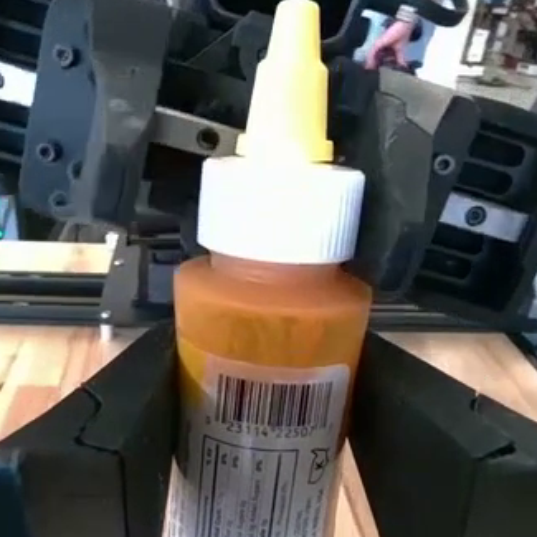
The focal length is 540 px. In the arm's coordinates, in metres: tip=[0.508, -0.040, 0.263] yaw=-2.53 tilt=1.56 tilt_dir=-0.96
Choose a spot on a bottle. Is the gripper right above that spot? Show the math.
Bottle: pixel (273, 309)
Going straight down, the gripper lands at: (272, 351)
Offset right in the image ≈ -0.003 m
Offset up in the image ≈ -0.022 m (measured in the arm's xy plane; from this camera angle, the point appears above the landing spot)
Image right, in the arm's axes = (cos(yaw), sin(yaw)) = (cos(-2.53), sin(-2.53)) = (-0.819, -0.574)
Image up, in the arm's axes = (-sin(yaw), cos(yaw)) = (0.574, -0.819)
Move = offset right × image right + offset up × image up = -0.003 × (-0.819, -0.574) + (-0.022) × (0.574, -0.819) = (-0.010, 0.020) m
Target = tip + move = (0.508, -0.040) + (-0.010, 0.020) = (0.498, -0.020) m
Distance to move = √((-0.010)² + 0.020²) = 0.022 m
Lined up (within 0.02 m)? 0.022 ≥ 0.02, so no
